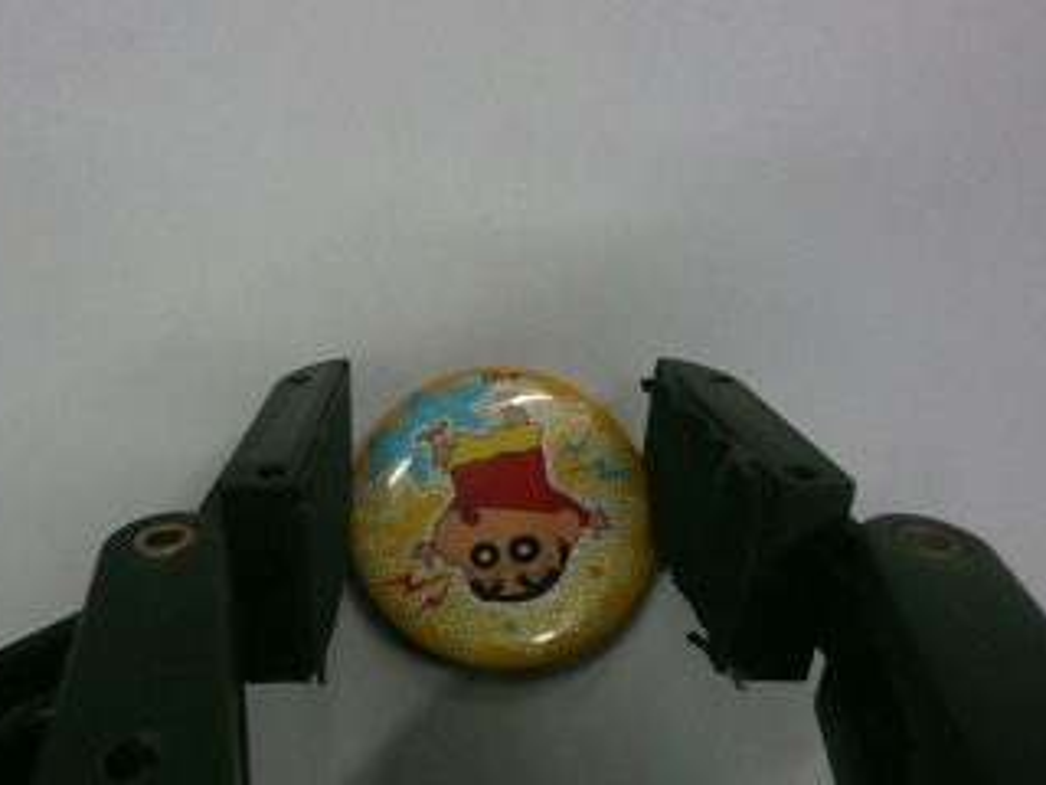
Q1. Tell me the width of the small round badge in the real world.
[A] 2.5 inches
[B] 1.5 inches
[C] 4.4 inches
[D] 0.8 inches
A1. [B]

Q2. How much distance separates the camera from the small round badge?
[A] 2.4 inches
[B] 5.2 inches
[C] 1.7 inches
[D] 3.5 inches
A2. [D]

